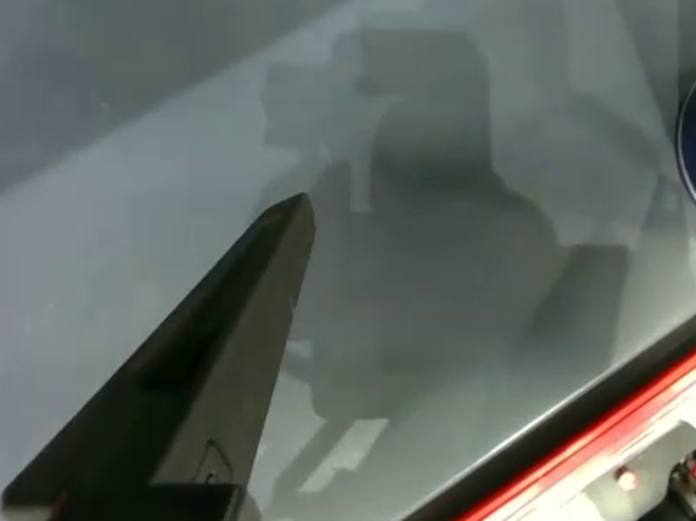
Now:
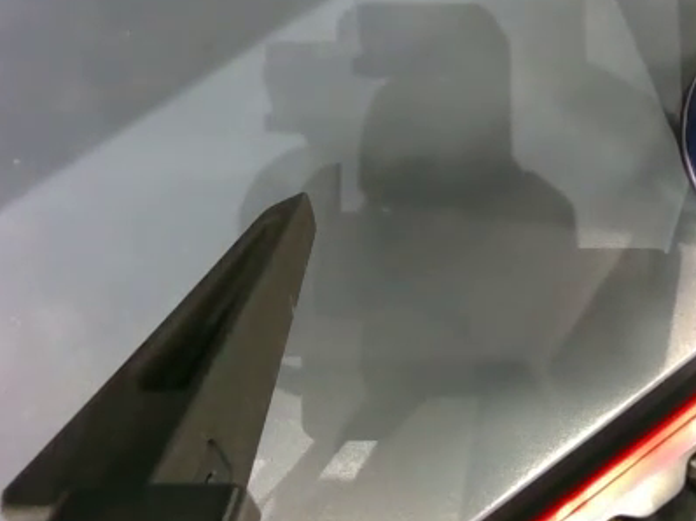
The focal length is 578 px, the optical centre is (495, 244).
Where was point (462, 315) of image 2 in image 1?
[468, 305]
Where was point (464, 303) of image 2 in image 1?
[470, 293]
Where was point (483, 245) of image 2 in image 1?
[490, 239]
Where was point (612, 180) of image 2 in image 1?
[613, 182]
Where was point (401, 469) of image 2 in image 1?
[406, 449]
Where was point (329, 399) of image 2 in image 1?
[339, 381]
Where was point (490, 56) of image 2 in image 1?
[501, 62]
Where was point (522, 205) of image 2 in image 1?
[527, 203]
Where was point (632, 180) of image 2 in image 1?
[631, 183]
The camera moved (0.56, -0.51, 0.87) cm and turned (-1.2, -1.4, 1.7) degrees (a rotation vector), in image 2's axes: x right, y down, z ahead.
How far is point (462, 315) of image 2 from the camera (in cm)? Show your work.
Same point in image 1: (468, 305)
Lens distortion: small
Corrected for the turn = (468, 305) rotated by (1.2, 1.4, -1.7) degrees = (484, 293)
Disparity in x = 484 - 462 = 22 px
Pixels from centre = 484 - 495 = -11 px
Depth = (focal length × move right - pixels from centre × move ahead) / disparity = (578 × 0.56 - (-11) × 0.87) / 22 = (323.68 - (-9.57)) / 22 = 333.25 / 22 = 15.1 cm
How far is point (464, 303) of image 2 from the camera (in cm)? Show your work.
Same point in image 1: (470, 293)
Lens distortion: small
Corrected for the turn = (470, 293) rotated by (1.2, 1.4, -1.7) degrees = (485, 281)
Disparity in y = 281 - 303 = -22 px
Pixels from centre = 281 - 244 = 37 px
Depth = (focal length × move down - pixels from centre × move ahead) / disparity = (578 × (-0.51) - 37 × 0.87) / (-22) = (-294.78 - 32.19) / (-22) = -326.97 / (-22) = 14.9 cm
